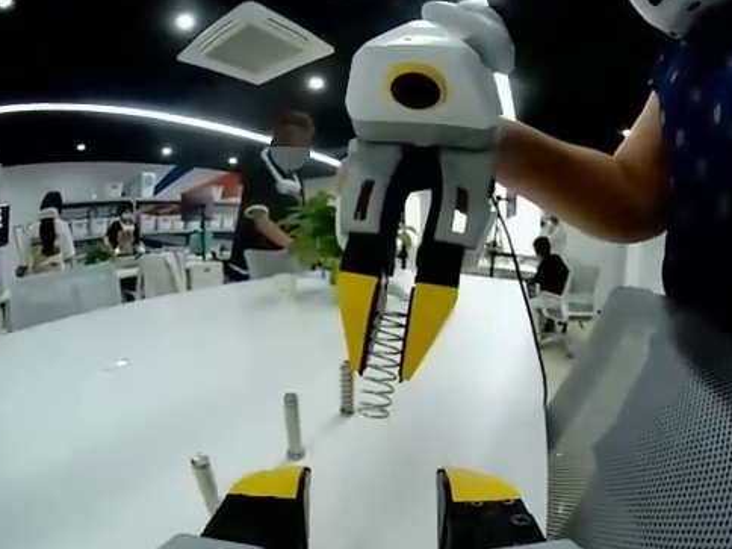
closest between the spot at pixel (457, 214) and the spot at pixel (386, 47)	spot at pixel (386, 47)
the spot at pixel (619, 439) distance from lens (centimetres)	15.9
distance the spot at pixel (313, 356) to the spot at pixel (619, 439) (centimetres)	42.5
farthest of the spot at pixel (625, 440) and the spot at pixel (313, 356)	spot at pixel (313, 356)
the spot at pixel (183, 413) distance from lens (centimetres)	28.3
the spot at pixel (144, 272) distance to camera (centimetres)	236.9
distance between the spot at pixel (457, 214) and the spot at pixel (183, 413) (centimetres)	32.9
